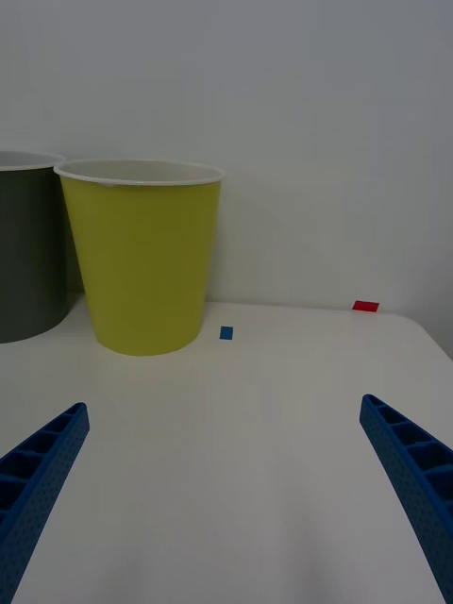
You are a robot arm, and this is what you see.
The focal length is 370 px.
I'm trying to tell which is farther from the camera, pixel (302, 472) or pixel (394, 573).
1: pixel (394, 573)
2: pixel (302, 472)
2: pixel (302, 472)
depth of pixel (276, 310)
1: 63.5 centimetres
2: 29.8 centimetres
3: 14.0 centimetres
1: 63.5 centimetres
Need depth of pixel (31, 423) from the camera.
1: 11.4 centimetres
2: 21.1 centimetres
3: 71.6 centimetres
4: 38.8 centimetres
4: 38.8 centimetres
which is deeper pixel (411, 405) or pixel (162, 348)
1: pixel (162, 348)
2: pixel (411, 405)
1: pixel (162, 348)
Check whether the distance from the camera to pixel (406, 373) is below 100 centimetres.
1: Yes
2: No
1: Yes
